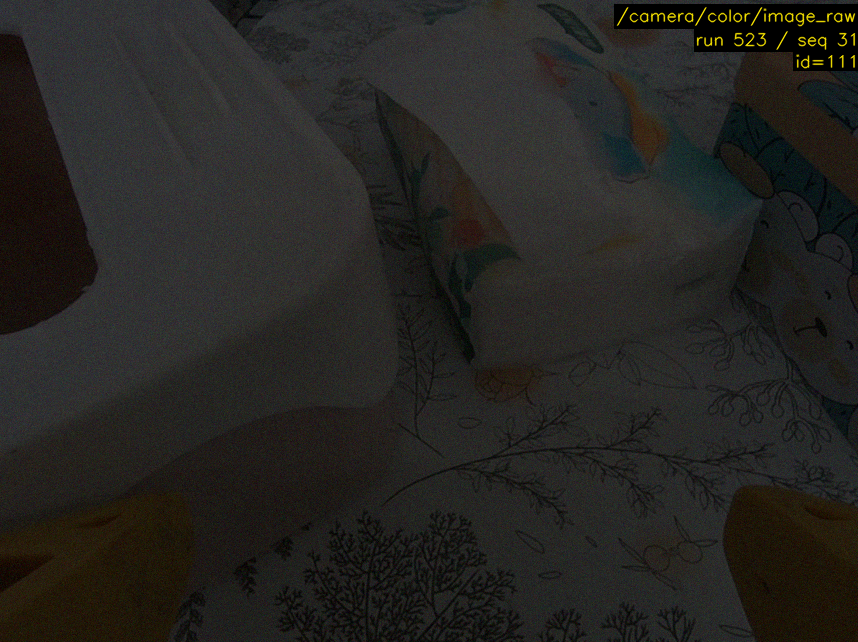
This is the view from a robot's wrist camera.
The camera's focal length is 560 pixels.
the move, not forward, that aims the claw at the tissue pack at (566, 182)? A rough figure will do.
right: 3 cm, up: 4 cm
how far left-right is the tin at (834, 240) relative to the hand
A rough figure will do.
right: 10 cm
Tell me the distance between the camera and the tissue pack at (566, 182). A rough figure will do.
14 cm
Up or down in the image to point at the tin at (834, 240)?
up
